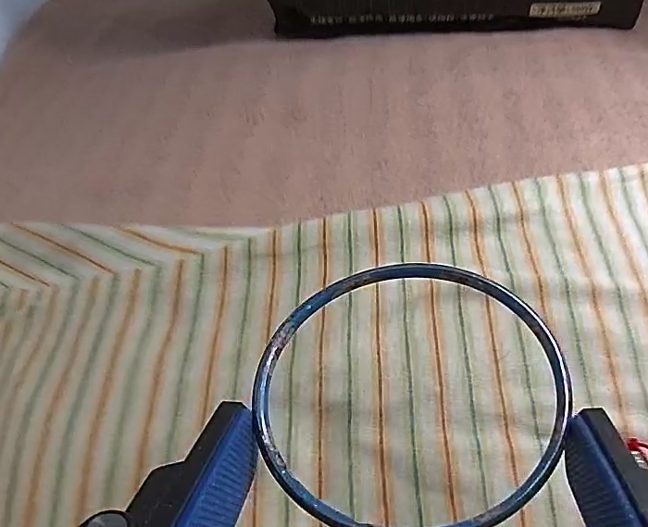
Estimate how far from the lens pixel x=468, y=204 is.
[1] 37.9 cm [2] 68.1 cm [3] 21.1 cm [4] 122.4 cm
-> 3
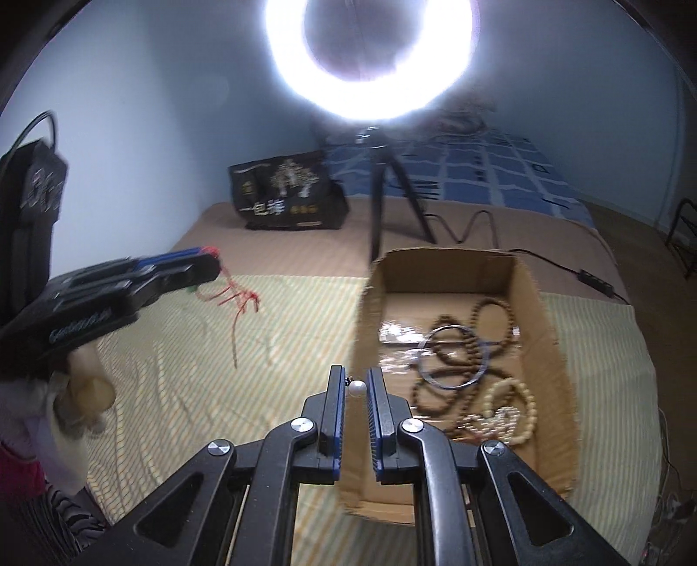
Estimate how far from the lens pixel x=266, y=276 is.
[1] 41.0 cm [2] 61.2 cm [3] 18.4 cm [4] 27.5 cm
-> 1
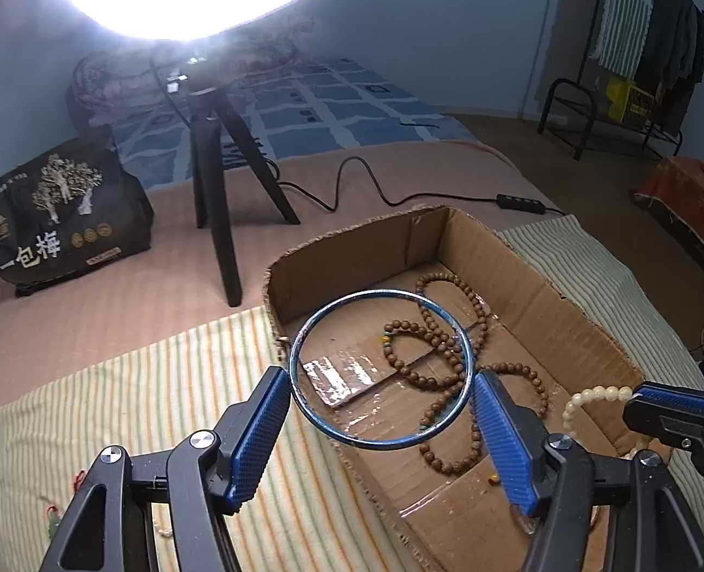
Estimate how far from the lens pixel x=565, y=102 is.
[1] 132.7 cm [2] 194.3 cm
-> 1
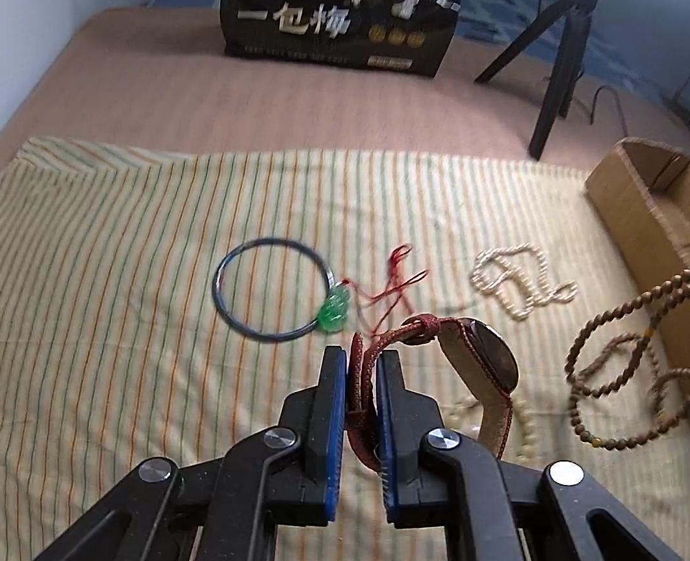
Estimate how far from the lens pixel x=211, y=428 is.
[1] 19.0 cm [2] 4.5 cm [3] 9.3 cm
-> 1
